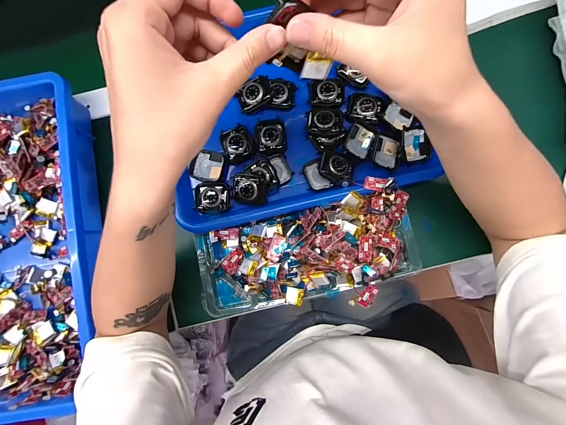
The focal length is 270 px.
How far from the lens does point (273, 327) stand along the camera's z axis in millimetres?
494

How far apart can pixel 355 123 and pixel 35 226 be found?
420 mm

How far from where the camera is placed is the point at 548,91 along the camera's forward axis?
13.91 inches

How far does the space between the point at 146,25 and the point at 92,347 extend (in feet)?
0.866

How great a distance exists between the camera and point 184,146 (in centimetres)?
15.2

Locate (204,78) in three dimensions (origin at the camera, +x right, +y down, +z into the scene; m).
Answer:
(-0.041, -0.070, 0.144)

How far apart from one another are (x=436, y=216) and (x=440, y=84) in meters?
0.216

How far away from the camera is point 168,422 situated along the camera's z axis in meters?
0.223

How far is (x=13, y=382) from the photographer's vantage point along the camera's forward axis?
13.16 inches

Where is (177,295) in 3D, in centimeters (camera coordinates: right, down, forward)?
(-13.7, 10.8, 35.7)

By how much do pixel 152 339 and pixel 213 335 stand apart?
25.78 inches

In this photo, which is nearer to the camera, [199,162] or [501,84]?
[199,162]

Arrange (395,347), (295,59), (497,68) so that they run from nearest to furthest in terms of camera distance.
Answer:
(295,59) < (395,347) < (497,68)

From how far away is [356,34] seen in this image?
150 millimetres

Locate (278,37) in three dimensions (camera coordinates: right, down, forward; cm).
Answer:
(-0.3, -9.9, 15.6)

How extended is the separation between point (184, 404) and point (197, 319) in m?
0.096

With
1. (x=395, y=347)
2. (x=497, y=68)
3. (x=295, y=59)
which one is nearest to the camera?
(x=295, y=59)

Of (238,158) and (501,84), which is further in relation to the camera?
(501,84)

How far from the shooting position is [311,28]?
0.151 meters

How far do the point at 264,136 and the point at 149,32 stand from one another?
0.661ft

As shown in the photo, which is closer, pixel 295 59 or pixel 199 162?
pixel 295 59

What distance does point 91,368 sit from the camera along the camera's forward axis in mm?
242

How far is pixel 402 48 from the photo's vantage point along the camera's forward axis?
0.489ft
